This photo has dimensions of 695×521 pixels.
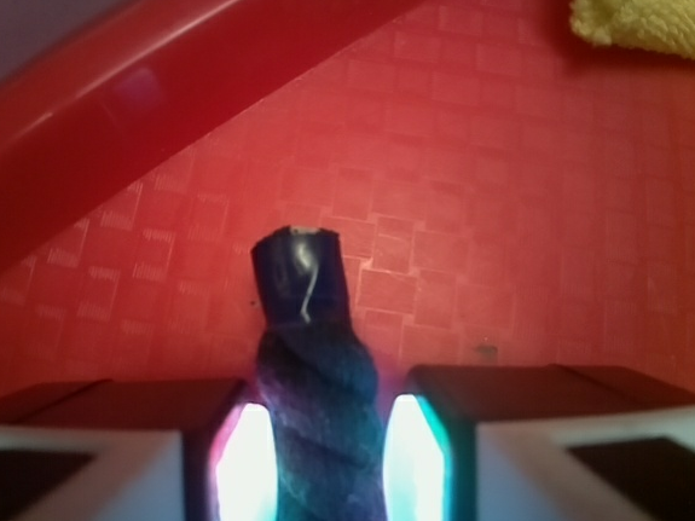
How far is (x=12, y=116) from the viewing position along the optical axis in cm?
6.0

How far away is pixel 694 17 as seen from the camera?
0.238ft

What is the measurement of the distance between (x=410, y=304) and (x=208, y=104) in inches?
2.09

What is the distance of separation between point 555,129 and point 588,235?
0.021 metres

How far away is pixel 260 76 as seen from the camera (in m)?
0.075

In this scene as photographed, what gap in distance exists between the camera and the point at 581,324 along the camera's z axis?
0.075 m

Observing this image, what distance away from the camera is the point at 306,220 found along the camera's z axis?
0.244 ft

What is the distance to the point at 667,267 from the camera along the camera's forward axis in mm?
79

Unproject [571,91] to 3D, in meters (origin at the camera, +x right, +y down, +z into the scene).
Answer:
(0.046, -0.034, 0.081)

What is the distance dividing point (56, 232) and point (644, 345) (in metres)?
0.115

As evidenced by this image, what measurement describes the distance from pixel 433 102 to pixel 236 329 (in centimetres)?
5.7

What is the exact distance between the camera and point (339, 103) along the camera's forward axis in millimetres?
78

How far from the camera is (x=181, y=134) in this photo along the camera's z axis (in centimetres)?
7.4

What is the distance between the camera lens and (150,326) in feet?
0.229

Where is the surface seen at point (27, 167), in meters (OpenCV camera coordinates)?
(-0.056, -0.016, 0.063)

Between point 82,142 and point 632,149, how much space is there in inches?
4.17

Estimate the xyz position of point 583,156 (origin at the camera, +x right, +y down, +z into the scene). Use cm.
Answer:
(4.6, -2.0, 7.9)

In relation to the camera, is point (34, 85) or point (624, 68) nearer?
point (34, 85)

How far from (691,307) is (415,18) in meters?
0.081
